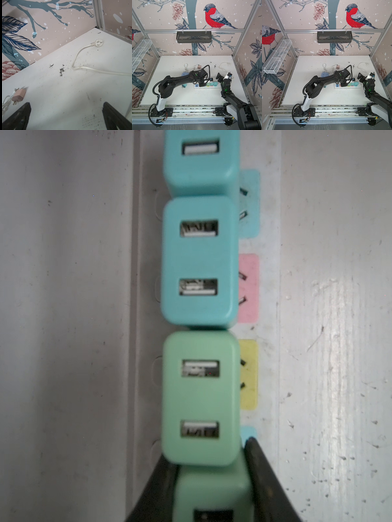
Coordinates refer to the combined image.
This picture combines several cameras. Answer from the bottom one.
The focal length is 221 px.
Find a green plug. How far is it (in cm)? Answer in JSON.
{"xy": [212, 493], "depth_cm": 6.8}
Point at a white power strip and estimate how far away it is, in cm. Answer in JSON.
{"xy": [268, 333], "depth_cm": 11.5}
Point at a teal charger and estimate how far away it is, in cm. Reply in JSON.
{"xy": [197, 262], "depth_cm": 7.2}
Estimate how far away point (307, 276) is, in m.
0.14
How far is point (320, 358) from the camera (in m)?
0.14
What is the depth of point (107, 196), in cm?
15.5
